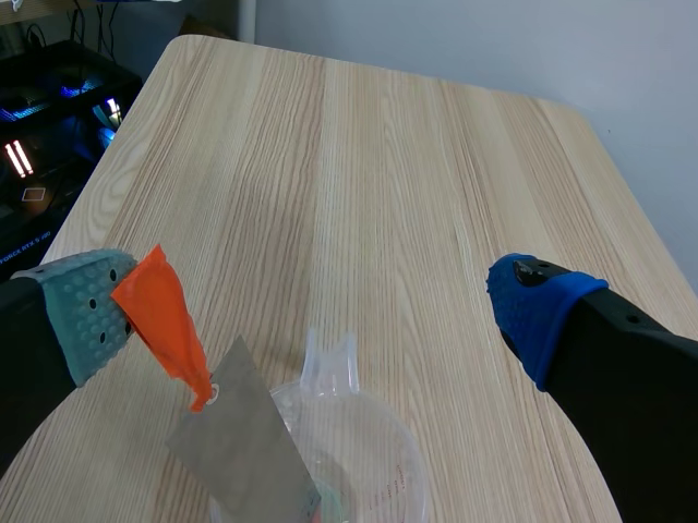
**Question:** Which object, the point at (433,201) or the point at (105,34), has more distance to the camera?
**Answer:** point at (105,34)

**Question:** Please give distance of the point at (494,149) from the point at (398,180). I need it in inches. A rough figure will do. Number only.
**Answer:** 6

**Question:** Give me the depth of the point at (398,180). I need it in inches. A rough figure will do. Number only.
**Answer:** 18

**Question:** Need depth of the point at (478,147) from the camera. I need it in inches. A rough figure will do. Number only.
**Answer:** 21

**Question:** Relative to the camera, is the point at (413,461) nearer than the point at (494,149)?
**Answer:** Yes

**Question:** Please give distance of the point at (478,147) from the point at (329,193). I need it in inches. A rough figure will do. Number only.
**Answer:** 9

